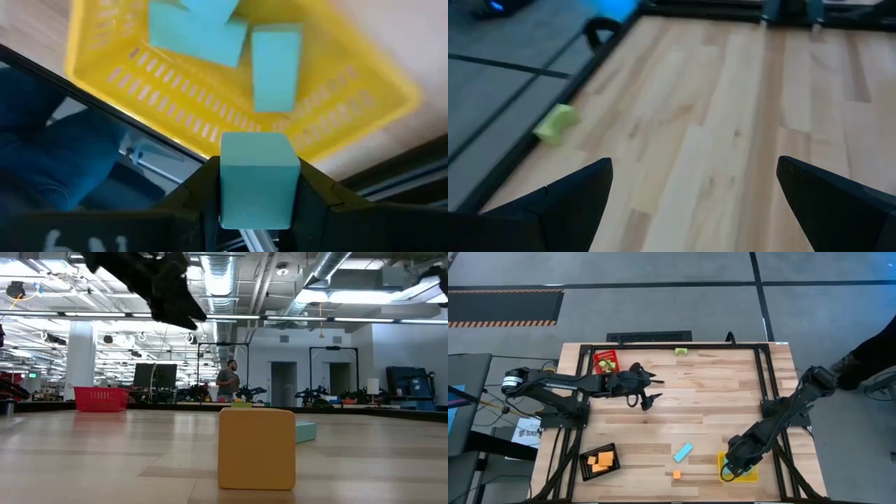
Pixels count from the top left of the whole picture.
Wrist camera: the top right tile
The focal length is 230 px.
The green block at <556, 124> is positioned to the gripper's left.
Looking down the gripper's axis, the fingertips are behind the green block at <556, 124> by 0.247 m.
